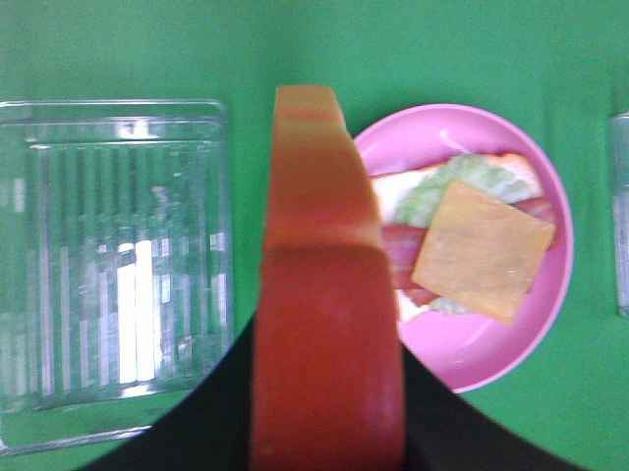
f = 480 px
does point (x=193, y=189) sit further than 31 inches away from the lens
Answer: no
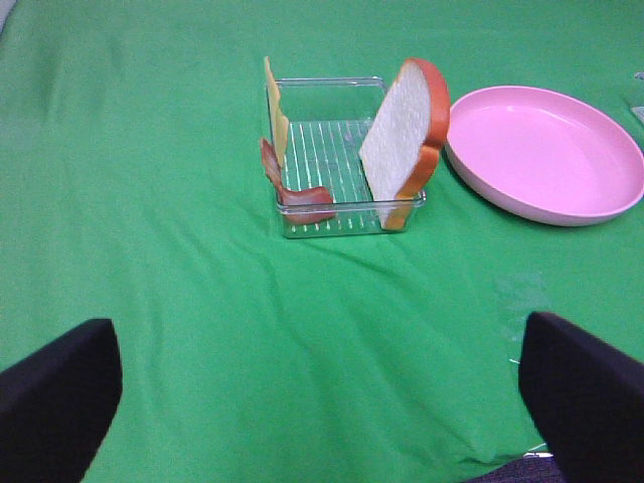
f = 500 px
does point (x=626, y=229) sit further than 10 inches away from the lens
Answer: yes
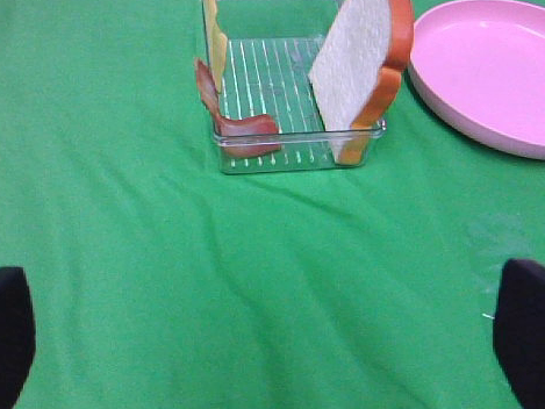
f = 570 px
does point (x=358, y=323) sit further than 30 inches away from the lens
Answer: no
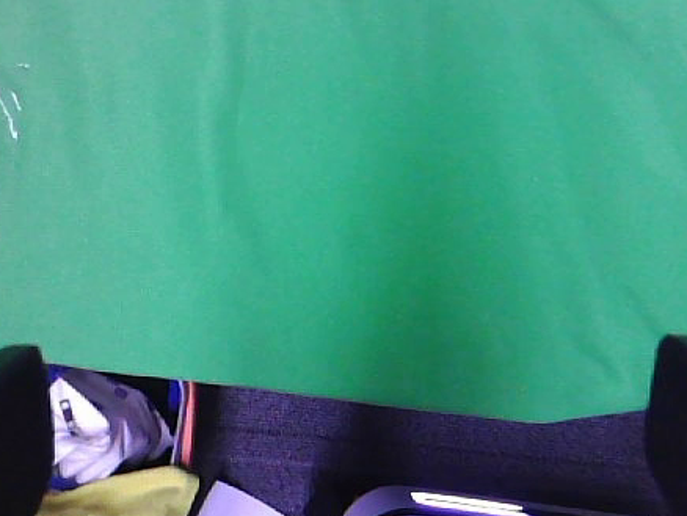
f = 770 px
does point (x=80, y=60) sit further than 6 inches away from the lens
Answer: yes
